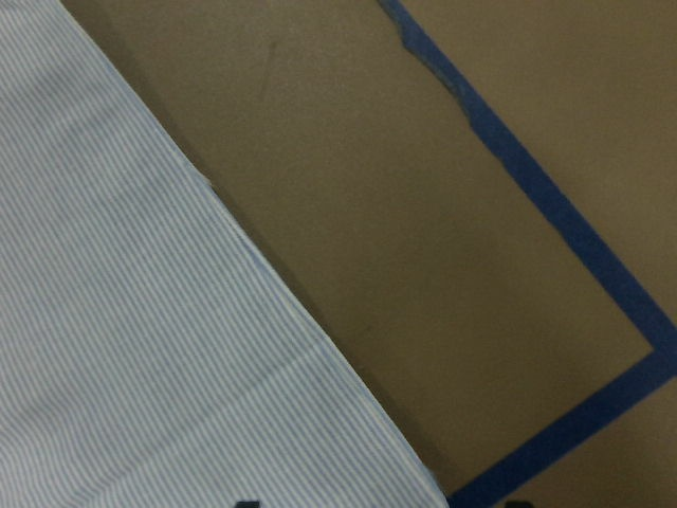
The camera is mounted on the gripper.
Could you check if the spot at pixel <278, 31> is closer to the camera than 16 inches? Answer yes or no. Yes.
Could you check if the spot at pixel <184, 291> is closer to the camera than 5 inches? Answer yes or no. No.
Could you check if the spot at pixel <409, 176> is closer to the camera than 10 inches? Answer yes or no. Yes.
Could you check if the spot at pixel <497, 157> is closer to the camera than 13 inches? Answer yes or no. Yes.
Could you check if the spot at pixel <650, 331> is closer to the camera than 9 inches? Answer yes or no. Yes.
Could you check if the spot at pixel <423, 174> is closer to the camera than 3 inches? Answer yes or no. No.
